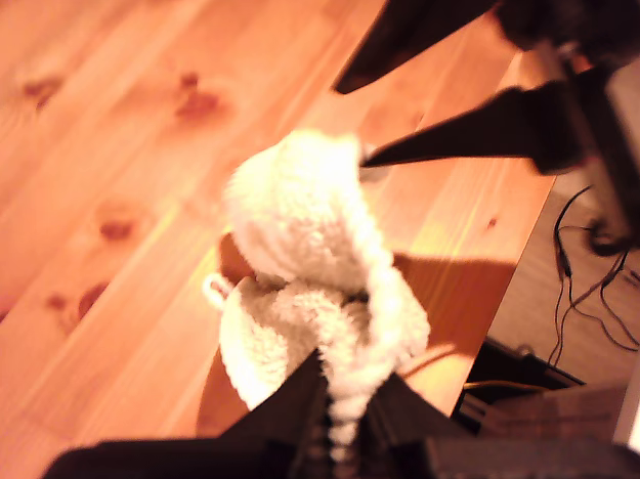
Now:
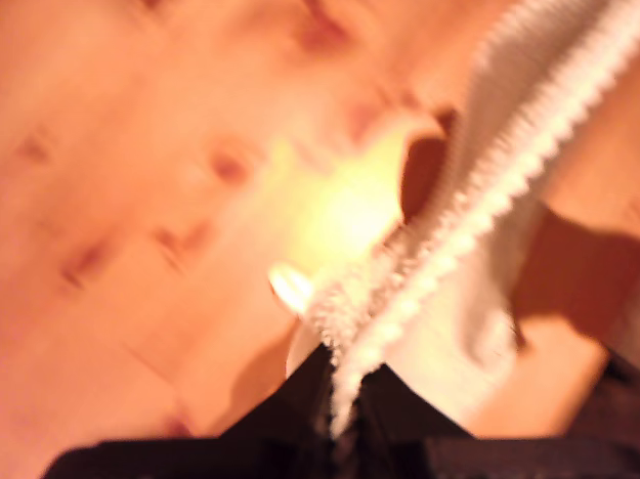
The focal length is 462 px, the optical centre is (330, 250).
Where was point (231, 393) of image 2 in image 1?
hidden
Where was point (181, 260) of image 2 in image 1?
[73, 322]
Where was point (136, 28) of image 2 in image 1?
[25, 116]
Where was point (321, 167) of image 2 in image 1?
[205, 220]
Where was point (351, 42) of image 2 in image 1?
[225, 112]
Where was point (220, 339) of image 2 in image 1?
[115, 394]
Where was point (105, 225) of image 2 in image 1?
out of view
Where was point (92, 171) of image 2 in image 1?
out of view
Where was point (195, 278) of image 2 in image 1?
[87, 338]
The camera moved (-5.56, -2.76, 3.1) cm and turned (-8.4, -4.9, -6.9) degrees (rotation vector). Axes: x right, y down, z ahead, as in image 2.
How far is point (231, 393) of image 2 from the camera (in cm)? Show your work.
Same point in image 1: hidden, so can't triangulate
Depth by eye ≈ 32.1 cm
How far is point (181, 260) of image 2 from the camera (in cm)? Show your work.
Same point in image 1: (73, 322)
Lens distortion: small
Without the rotation = (73, 322) rotated by (8.4, 4.9, 6.9) degrees = (122, 225)
Disparity in x = 122 - 181 = -59 px
Pixels from centre = 122 - 330 = -208 px
Depth = (focal length * move right - pixels from centre * move ahead) / disparity = (462 * (-5.56) - (-208) * 3.1) / (-59) = (-2568.72 - (-644.8)) / (-59) = -1923.92 / (-59) = 32.6 cm
